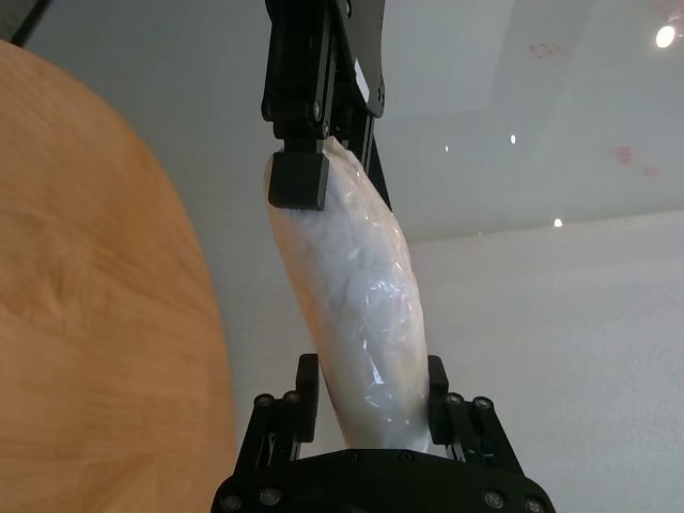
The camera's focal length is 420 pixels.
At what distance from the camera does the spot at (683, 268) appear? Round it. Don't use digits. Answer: Twenty-seven inches.
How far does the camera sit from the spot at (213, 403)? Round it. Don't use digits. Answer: Twenty-one inches.
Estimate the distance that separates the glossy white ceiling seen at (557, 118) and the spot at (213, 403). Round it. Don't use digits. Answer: Thirty-six inches.
